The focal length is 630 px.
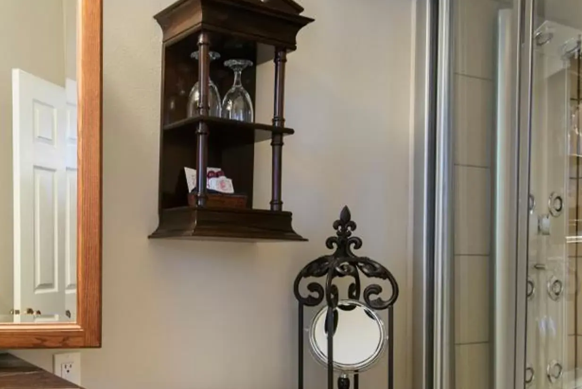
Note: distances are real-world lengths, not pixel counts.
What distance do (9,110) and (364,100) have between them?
47.5 inches

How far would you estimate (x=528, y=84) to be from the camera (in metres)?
1.84

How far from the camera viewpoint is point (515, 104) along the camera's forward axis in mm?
1870

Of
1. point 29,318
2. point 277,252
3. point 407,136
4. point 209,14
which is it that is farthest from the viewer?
point 407,136

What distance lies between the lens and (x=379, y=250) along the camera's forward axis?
221 cm

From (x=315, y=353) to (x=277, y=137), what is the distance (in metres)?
0.65

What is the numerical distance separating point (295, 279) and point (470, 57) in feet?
2.76

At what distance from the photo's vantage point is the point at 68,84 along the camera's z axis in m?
1.42

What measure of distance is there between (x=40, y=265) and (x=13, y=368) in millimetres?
250

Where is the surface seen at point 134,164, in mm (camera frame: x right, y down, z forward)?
(-420, -78, 1642)

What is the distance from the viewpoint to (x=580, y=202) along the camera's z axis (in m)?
1.73

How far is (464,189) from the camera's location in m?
2.06

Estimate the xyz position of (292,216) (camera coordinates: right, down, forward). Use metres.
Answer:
(-0.01, 0.07, 1.85)

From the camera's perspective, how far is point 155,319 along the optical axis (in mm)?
1653

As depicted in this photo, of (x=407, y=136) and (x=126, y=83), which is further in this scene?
(x=407, y=136)

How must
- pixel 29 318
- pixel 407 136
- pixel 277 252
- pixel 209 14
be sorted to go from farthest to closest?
pixel 407 136 > pixel 277 252 > pixel 209 14 > pixel 29 318

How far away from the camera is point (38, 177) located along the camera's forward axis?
138 centimetres

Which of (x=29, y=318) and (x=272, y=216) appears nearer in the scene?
(x=29, y=318)

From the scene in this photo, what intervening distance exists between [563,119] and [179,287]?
1.06 meters

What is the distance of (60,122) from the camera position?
1407mm

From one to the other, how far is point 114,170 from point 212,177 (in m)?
0.27

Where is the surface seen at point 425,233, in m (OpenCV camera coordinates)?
(0.41, 0.14, 2.19)
